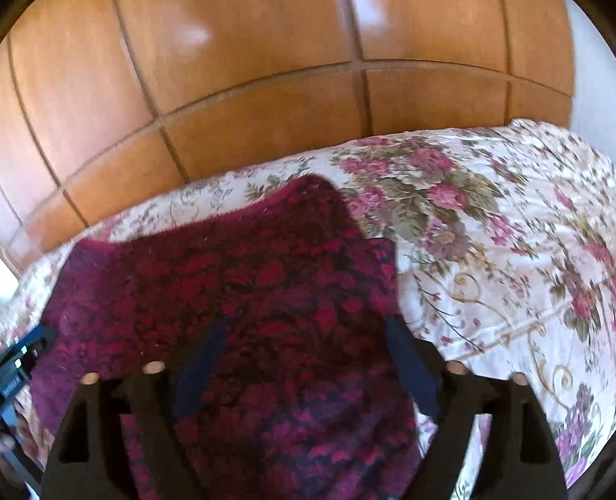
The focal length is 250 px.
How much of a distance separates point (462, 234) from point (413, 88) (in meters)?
0.379

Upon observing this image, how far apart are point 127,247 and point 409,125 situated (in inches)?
22.98

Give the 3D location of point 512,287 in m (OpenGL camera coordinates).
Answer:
(0.196, -0.034, -0.176)

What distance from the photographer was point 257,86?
0.400 m

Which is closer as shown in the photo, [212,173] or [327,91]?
[327,91]

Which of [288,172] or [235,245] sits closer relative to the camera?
[235,245]

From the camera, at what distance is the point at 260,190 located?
0.361 meters

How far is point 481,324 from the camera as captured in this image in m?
0.164

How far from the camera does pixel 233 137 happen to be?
18.63 inches

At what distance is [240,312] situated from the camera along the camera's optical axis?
190 millimetres

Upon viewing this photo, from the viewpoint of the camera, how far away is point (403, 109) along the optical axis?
444 mm

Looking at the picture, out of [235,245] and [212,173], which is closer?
[235,245]

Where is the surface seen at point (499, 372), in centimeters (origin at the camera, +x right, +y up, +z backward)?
(15.1, -9.5, -13.3)

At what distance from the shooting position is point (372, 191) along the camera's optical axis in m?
0.282

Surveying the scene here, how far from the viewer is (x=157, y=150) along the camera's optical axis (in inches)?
18.18

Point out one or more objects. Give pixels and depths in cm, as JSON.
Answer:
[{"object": "bedspread", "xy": [505, 247], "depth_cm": 20.5}]

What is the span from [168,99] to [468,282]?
0.588 metres

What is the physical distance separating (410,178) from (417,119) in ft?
0.937
